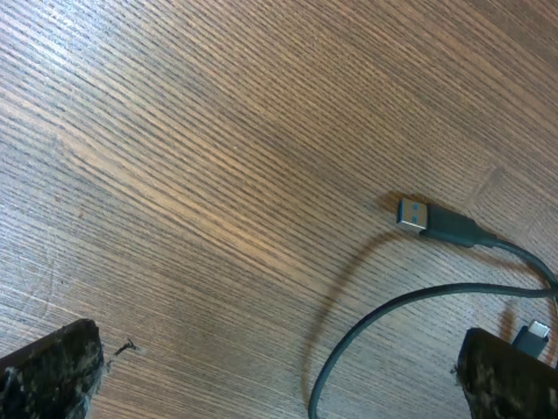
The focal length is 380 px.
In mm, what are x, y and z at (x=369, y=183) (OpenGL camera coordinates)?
(40, 12, -167)

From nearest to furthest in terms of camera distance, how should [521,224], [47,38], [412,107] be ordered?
1. [47,38]
2. [412,107]
3. [521,224]

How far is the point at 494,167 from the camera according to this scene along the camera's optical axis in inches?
6.88

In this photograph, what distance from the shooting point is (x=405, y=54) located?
0.156m

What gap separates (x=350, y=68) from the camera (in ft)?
0.506

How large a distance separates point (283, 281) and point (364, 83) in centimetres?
9.3

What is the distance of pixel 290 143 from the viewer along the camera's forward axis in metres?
0.158

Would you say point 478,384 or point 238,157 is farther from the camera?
point 238,157

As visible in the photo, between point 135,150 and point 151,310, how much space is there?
6.9 cm

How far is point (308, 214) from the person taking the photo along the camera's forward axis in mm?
167

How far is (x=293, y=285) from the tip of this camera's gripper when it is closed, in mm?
79

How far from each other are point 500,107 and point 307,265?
0.113m

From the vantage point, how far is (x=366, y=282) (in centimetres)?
17.9

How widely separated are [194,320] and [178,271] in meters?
0.025

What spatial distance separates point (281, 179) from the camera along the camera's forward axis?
161 millimetres

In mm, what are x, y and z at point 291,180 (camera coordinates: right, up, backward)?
(5, 12, -162)

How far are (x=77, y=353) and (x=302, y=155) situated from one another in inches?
4.26

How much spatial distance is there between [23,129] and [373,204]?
5.67 inches

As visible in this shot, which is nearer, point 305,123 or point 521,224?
point 305,123

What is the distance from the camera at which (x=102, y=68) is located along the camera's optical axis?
141 millimetres

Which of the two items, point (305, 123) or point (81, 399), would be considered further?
point (305, 123)

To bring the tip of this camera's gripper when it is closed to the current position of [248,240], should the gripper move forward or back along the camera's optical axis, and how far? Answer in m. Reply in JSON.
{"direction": "forward", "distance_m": 0.070}

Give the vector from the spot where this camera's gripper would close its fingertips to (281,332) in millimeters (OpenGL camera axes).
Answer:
(1, -24, -84)

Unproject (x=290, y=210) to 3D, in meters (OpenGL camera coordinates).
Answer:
(0.005, 0.000, -0.165)

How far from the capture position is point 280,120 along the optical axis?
15.5 centimetres

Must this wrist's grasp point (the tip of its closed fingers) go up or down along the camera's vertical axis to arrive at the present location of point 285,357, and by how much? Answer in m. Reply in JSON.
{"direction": "down", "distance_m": 0.038}

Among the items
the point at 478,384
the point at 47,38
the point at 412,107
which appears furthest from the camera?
the point at 412,107
